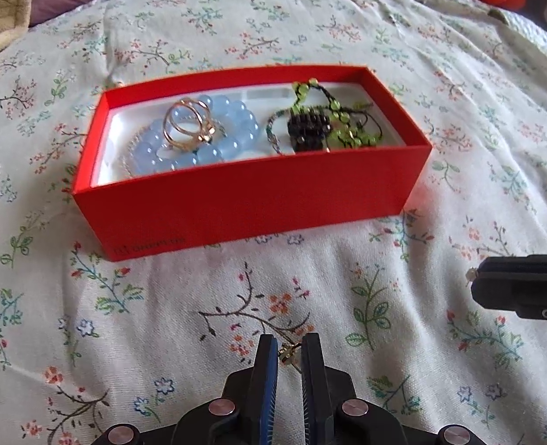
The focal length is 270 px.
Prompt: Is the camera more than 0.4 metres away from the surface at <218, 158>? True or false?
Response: false

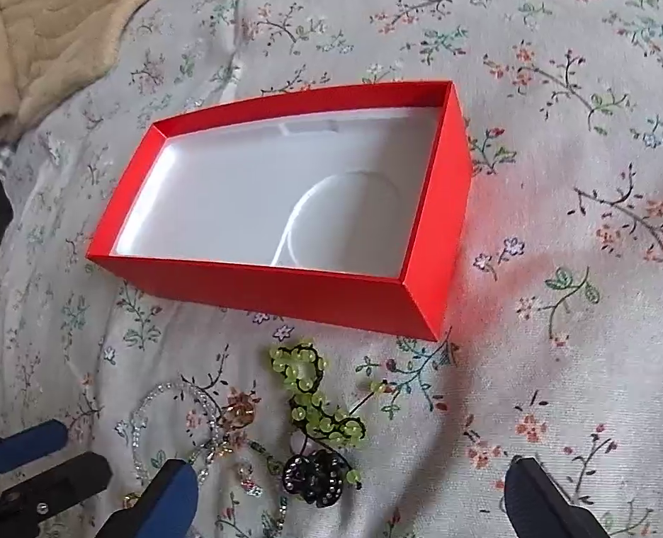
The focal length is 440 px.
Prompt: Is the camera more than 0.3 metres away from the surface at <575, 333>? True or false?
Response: false

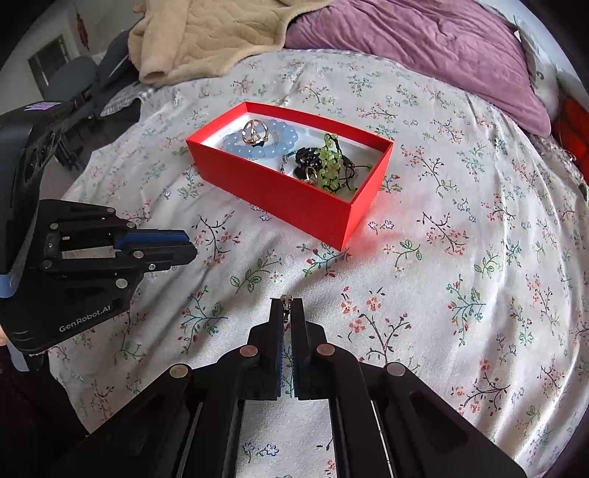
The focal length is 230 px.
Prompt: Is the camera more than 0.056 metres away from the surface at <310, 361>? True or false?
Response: true

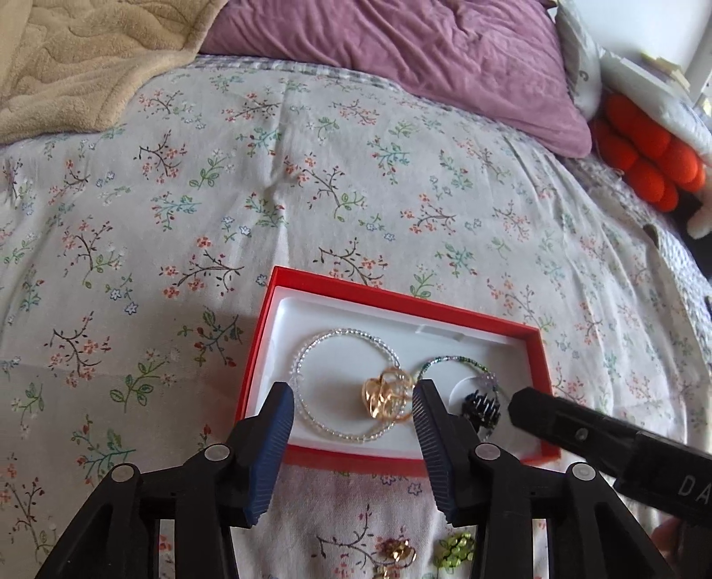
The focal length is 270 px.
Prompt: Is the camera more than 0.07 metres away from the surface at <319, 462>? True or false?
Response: true

